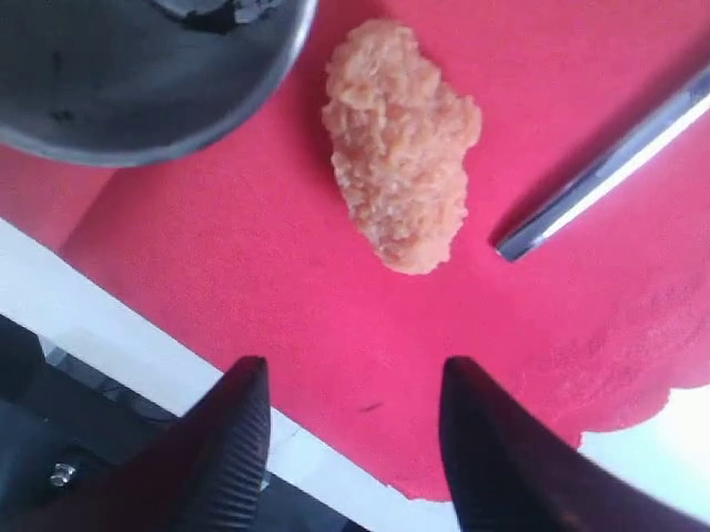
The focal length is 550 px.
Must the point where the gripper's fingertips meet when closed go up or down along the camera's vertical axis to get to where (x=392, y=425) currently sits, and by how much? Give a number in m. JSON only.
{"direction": "down", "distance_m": 0.045}

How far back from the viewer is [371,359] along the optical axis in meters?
0.22

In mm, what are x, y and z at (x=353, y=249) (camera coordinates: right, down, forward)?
(0, 2, 193)

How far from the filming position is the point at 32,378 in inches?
8.38

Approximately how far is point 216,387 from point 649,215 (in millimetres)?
152

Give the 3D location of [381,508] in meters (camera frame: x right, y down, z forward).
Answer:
(0.014, 0.129, 0.269)

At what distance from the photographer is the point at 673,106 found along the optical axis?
0.16 metres

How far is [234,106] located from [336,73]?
0.07m

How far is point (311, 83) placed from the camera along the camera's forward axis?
0.16 meters

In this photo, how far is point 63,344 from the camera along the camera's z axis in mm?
217

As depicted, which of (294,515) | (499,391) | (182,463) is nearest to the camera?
(182,463)

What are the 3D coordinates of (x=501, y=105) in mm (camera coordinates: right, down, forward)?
(45, -42, 166)

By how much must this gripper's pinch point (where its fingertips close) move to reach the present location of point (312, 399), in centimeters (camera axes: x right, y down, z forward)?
(-1.9, 3.2, 11.1)

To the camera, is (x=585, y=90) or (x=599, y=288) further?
(x=599, y=288)

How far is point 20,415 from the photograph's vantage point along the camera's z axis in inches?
8.25

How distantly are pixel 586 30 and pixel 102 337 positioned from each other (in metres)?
0.20

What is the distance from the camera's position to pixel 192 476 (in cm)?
7.3

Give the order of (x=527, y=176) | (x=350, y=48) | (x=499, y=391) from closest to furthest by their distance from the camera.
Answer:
(x=499, y=391) → (x=350, y=48) → (x=527, y=176)

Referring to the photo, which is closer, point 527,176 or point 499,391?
point 499,391

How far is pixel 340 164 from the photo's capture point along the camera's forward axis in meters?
0.16

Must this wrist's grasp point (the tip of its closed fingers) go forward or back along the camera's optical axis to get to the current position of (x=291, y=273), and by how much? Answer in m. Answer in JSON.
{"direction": "forward", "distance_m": 0.078}

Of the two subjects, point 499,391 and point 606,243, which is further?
point 606,243

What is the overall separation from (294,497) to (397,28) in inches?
8.50

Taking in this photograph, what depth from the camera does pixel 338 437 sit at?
0.24 m

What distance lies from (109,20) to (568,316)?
7.05 inches

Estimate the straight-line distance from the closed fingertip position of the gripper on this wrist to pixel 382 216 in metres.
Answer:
0.06

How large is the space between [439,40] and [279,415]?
0.538ft
